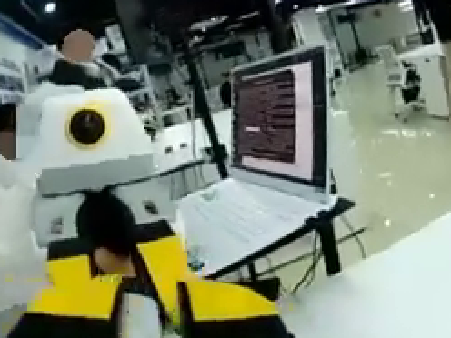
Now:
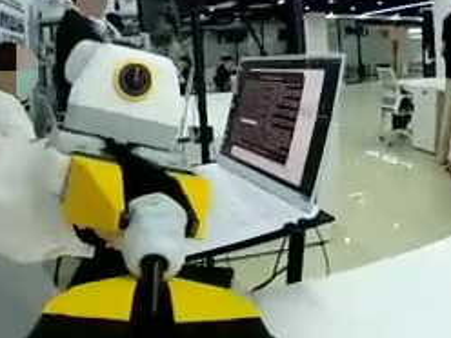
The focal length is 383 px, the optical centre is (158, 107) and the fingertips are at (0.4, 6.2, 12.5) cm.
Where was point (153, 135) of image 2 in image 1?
[131, 170]
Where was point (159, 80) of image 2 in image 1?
[113, 119]
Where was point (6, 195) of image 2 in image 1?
[16, 242]
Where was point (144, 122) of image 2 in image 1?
[115, 162]
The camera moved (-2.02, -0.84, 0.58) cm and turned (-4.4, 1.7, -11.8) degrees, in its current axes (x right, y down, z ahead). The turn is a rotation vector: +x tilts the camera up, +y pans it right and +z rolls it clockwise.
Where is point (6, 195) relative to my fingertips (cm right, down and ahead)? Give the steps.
In image 1: (16, 242)
Lens distortion: too large to triangulate
Estimated depth ≈ 30.5 cm
Right of the camera ≈ -13.1 cm
Down from the camera ≈ 7.5 cm
Offset = (right, down, depth) - fingertips = (-13.1, 7.5, 30.5) - (0.4, 6.2, 12.5) = (-13.5, 1.3, 18.0) cm
Between the fingers? no
